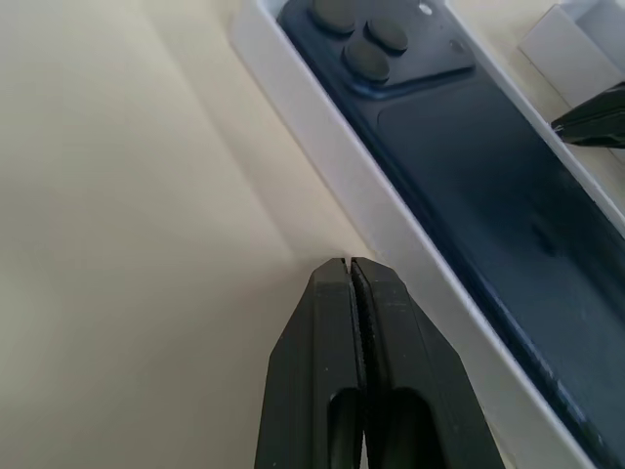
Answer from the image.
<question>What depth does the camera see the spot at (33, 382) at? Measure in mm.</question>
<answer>Roughly 71mm.</answer>
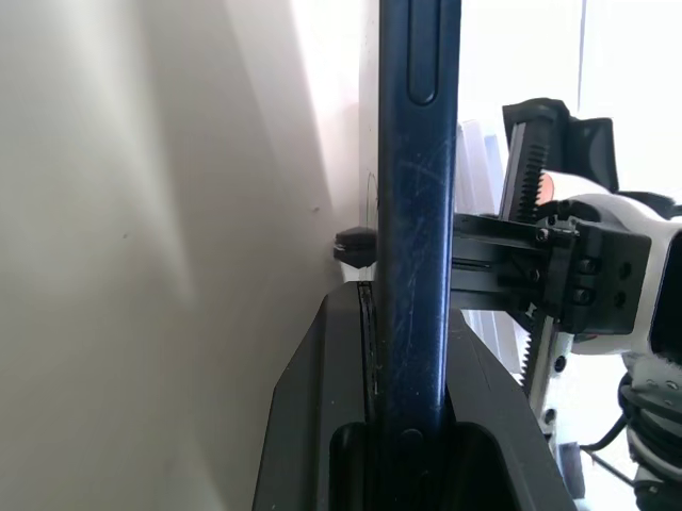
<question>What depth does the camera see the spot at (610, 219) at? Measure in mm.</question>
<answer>Roughly 140mm.</answer>
